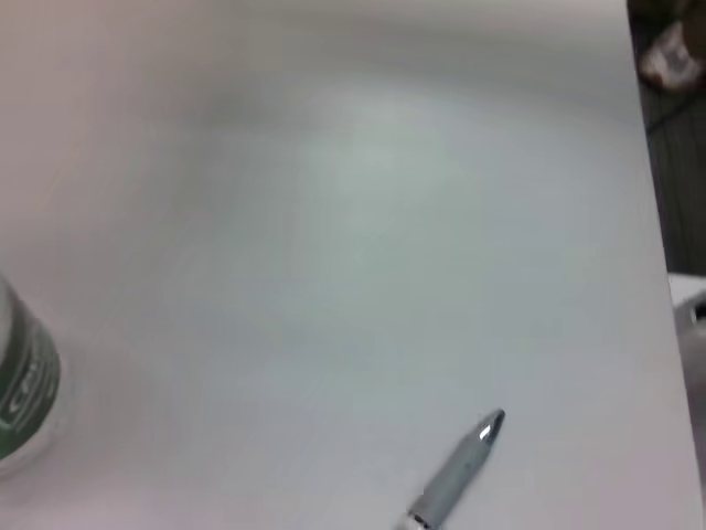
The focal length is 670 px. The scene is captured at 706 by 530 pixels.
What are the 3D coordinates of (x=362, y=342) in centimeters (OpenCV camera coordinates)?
(0.7, 3.1, 27.9)

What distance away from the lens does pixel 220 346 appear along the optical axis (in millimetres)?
272

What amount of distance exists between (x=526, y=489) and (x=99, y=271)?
192 mm

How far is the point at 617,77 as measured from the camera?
1.168ft

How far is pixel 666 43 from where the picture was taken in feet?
5.068

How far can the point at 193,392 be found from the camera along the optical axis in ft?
0.863

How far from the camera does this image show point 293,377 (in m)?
0.270

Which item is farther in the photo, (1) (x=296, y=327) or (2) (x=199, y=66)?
(2) (x=199, y=66)

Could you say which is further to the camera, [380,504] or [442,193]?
[442,193]

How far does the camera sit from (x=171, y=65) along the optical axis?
1.066ft

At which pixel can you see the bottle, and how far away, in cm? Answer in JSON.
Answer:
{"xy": [22, 387], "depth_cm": 20.3}

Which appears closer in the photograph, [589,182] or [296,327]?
[296,327]

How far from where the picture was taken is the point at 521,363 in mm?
284

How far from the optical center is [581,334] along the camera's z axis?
0.962ft

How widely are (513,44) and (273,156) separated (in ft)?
0.479

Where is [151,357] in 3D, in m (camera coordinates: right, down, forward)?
(-0.077, 0.035, 0.267)

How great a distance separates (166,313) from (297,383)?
6.1 cm
